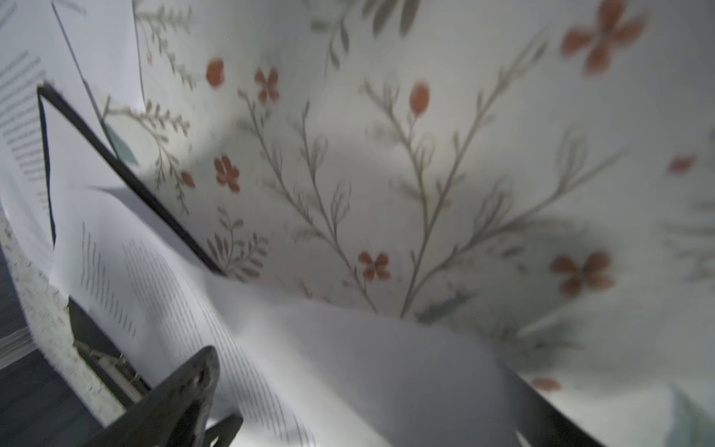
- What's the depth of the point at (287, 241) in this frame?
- It's roughly 0.116 m from the lens.
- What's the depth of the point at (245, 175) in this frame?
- It's roughly 0.114 m from the lens.
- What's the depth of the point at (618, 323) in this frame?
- It's roughly 0.070 m from the lens.
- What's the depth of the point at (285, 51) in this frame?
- It's roughly 0.085 m from the lens.
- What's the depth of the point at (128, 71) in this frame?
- It's roughly 0.123 m from the lens.
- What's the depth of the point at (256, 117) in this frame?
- It's roughly 0.100 m from the lens.
